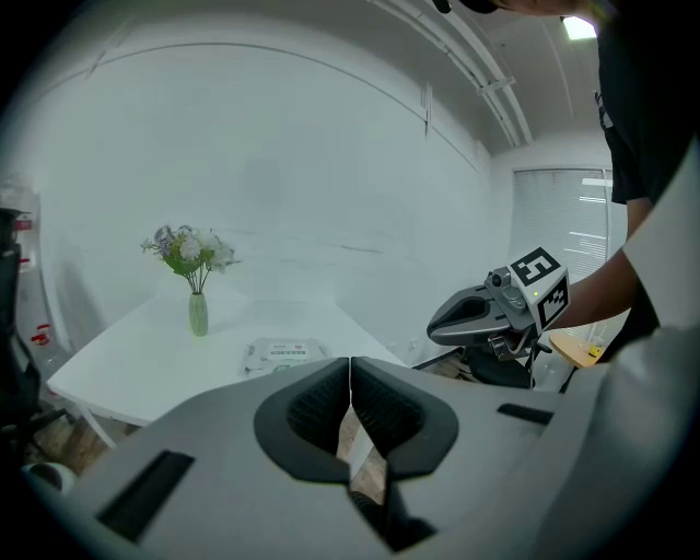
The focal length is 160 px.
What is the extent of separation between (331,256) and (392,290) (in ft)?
1.73

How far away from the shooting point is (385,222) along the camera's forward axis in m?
1.03

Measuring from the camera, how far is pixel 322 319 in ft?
2.38

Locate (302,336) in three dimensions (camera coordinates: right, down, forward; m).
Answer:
(-0.175, 0.203, 0.566)

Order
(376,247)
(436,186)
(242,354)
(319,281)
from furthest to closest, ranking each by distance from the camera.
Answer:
(436,186) → (376,247) → (319,281) → (242,354)

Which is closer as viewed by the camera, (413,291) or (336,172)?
(336,172)

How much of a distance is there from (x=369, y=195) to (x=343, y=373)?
1019mm

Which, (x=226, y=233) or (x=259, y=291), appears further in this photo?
(x=259, y=291)

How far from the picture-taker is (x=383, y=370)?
0.291 ft

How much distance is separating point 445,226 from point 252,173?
1496mm

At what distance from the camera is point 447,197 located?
1280mm

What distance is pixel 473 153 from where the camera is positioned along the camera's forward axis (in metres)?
1.40

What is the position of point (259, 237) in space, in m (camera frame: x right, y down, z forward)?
(-0.434, -0.202, 0.717)

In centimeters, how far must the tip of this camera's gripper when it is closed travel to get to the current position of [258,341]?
40.3

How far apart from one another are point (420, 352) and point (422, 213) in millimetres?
1370

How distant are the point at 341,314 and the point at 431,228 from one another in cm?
101.7

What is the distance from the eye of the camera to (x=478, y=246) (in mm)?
1736

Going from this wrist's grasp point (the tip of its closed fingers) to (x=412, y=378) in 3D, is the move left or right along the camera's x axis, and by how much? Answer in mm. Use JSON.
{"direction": "right", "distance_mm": 24}

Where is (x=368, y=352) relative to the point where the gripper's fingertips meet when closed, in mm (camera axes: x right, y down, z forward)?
(51, 197, 429)

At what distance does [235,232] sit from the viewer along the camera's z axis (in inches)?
26.00

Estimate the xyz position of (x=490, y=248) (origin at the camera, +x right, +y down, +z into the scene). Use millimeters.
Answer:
(2018, -455, 1956)

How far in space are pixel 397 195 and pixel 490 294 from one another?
3.374ft

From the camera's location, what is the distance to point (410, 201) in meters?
1.09

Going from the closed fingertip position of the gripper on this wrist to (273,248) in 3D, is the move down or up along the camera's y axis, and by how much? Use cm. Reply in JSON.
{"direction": "up", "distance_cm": 20.7}

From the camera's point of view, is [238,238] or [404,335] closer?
[238,238]

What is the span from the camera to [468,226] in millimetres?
1538

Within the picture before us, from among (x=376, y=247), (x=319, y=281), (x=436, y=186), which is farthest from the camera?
(x=436, y=186)
